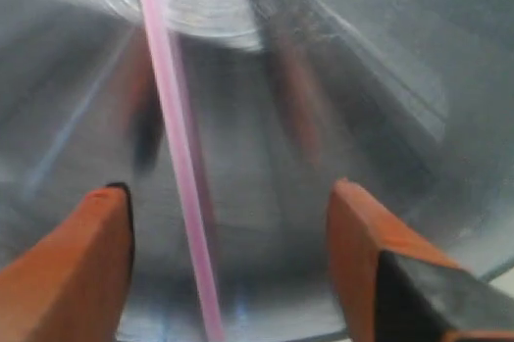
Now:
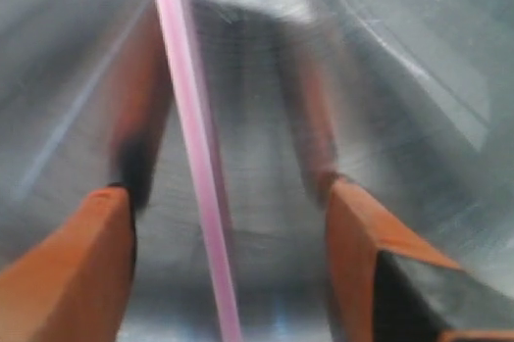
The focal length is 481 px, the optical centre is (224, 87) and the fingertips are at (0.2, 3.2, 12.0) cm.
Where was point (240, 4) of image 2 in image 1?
[217, 21]
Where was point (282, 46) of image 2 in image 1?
[256, 57]
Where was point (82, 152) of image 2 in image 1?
[83, 156]
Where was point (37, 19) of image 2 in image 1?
[41, 38]
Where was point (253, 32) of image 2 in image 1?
[230, 47]
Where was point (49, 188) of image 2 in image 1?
[54, 190]
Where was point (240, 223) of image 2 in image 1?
[225, 217]
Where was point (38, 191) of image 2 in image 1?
[44, 192]
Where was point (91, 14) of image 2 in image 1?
[88, 32]
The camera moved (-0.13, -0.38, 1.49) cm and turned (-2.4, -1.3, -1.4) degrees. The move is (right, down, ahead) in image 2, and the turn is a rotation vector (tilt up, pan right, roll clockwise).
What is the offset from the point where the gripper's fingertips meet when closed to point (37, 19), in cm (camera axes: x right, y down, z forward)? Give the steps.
Same point in image 1: (41, 38)
Lens distortion: small
Without the rotation = (41, 38) rotated by (2.4, 1.3, 1.4) degrees = (54, 14)
Shift in x = 54 − 37 = 17 px
Pixels from centre = 54 − 224 = -170 px
Depth = (focal length × move right − pixels from centre × move ahead) / shift = (481 × (-0.13) − (-170) × 1.49) / 17 = (-62.53 − (-253.3)) / 17 = 190.77 / 17 = 11.2 cm
Right of the camera = (x − centre x) × depth / focal length = (37 − 224) × 11.2 / 481 = -4.4 cm
Down from the camera = (y − centre y) × depth / focal length = (19 − 87) × 11.2 / 481 = -1.6 cm
From the fingertips = (right, down, depth) − fingertips = (-4.4, -1.6, 11.2) − (0.2, 3.2, 12.0) = (-4.6, -4.8, -0.8) cm
Between the fingers? no
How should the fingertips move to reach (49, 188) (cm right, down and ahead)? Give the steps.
Same point in image 1: (54, 190)
Lens distortion: small
Without the rotation = (54, 190) rotated by (2.4, 1.3, 1.4) degrees = (65, 164)
Shift in y = 164 − 188 = -24 px
Pixels from centre = 164 − 87 = 77 px
Depth = (focal length × move down − pixels from centre × move ahead) / shift = (481 × (-0.38) − 77 × 1.49) / (-24) = (-182.78 − 114.73) / (-24) = -297.51 / (-24) = 12.4 cm
Right of the camera = (x − centre x) × depth / focal length = (49 − 224) × 12.4 / 481 = -4.5 cm
Down from the camera = (y − centre y) × depth / focal length = (188 − 87) × 12.4 / 481 = 2.6 cm
From the fingertips = (right, down, depth) − fingertips = (-4.5, 2.6, 12.4) − (0.2, 3.2, 12.0) = (-4.7, -0.6, 0.4) cm
Between the fingers? maybe
